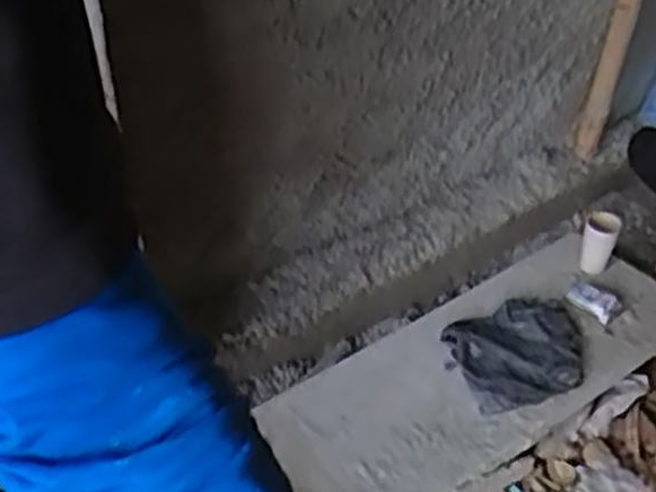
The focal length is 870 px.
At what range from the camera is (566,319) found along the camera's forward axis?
5.640 ft

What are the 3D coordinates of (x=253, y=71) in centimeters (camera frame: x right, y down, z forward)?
(-12.1, -28.4, 142.4)

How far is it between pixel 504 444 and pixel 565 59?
82.4 centimetres

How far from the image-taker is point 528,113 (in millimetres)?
1878

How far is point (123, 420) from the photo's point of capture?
0.256 metres

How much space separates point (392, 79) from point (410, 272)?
1.338 ft

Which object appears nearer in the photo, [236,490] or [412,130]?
[236,490]

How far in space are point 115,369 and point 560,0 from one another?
165.8cm

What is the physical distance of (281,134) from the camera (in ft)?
4.908

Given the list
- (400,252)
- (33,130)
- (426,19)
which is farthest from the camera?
(400,252)

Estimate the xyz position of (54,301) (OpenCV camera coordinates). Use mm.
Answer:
(-75, 15, 243)

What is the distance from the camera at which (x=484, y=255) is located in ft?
6.185

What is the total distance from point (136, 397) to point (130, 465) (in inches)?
0.76

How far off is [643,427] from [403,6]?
0.891 metres

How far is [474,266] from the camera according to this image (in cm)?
185.7

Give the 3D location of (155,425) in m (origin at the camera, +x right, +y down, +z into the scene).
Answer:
(-0.051, 0.053, 0.260)

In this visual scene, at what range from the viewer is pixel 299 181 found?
1578 millimetres

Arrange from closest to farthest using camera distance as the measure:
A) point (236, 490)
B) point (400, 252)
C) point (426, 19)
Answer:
point (236, 490)
point (426, 19)
point (400, 252)

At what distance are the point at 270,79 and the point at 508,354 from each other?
0.676 m

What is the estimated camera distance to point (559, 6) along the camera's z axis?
1.740 meters

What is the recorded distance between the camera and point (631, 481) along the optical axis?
1513 mm

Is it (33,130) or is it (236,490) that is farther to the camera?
(236,490)

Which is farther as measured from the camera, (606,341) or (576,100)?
(576,100)
